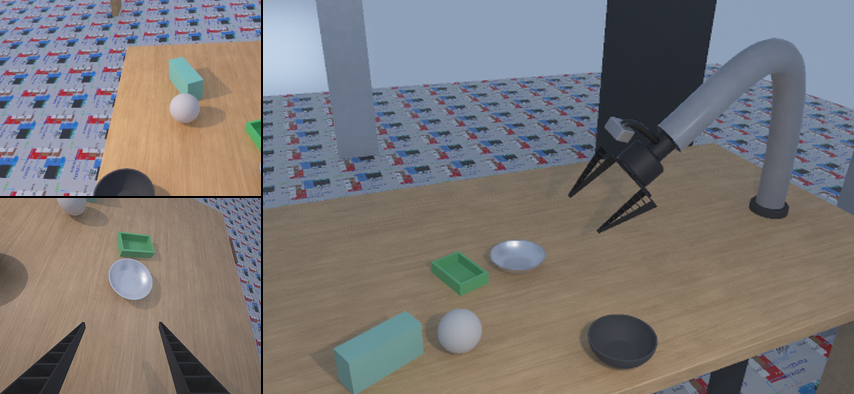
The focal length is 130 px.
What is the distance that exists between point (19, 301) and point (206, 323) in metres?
0.435

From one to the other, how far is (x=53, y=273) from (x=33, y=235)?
0.105m

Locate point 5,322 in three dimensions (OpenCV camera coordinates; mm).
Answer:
(-213, 45, 214)

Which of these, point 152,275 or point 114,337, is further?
point 152,275

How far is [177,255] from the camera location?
40.9 centimetres

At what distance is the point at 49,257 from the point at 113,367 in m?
0.268

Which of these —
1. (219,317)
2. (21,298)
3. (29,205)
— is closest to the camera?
(21,298)

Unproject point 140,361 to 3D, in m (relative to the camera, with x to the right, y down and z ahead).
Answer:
(0.022, 0.135, 0.260)

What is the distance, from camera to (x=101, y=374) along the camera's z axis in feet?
0.759

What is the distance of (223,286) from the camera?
0.428m

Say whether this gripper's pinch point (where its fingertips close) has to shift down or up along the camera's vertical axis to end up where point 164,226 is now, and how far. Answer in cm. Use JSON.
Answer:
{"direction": "up", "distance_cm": 28.2}

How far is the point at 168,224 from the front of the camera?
45.1cm

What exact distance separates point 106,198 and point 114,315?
0.372 meters

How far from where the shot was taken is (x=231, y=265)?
486mm

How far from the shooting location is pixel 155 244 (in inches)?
15.55

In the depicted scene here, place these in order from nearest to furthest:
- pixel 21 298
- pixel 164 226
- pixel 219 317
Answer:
1. pixel 21 298
2. pixel 219 317
3. pixel 164 226

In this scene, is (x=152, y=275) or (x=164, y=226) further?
(x=164, y=226)

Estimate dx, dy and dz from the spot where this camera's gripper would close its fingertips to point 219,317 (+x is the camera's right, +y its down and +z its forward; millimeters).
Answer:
(276, 25, 202)

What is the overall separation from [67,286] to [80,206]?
198 millimetres

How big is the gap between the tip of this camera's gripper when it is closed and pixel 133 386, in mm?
152

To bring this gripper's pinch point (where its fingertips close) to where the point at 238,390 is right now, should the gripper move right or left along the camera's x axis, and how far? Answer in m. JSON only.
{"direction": "right", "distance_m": 0.276}

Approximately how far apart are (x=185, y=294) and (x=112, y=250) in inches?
9.34

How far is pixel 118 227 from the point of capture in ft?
1.218

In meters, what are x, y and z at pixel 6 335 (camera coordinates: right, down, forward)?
(-0.206, 0.065, 0.209)

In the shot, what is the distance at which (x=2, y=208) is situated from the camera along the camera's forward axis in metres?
0.281

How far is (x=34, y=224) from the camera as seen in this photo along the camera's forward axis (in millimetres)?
291

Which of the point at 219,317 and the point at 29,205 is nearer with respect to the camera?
the point at 29,205
